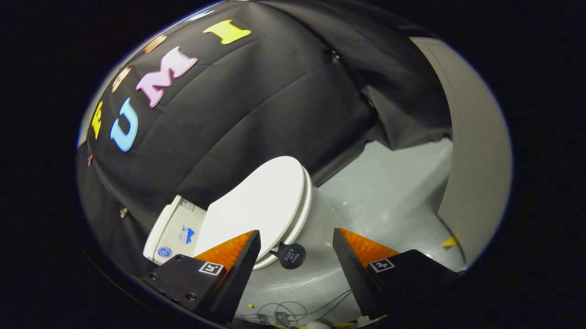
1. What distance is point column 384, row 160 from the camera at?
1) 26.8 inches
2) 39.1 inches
1
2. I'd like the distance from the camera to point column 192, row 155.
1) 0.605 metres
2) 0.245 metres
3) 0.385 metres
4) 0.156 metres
1
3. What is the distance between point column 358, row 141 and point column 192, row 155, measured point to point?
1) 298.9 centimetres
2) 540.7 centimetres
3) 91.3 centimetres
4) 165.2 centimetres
3
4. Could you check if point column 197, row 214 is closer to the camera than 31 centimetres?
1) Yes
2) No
2
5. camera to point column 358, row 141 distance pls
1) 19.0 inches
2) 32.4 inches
2
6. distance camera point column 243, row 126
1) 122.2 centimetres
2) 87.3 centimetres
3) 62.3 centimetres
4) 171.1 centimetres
3
